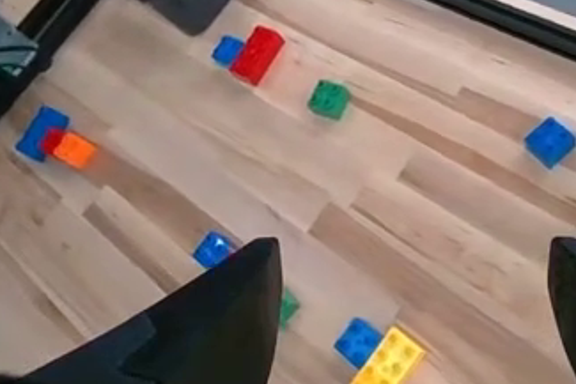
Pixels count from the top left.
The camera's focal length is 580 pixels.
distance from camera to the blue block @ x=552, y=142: 50.1 centimeters.
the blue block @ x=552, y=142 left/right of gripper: Right.
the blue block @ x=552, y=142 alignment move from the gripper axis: 14.8 centimeters right and 10.3 centimeters down.
